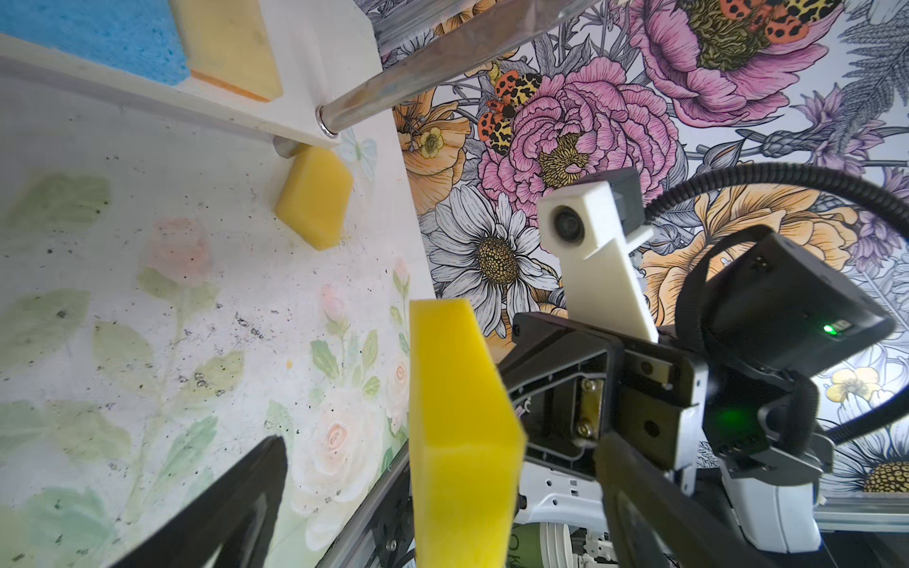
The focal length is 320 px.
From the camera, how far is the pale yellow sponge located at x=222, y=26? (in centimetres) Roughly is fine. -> I'd say 21 centimetres.
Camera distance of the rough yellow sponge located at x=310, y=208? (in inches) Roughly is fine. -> It's about 14 inches away.
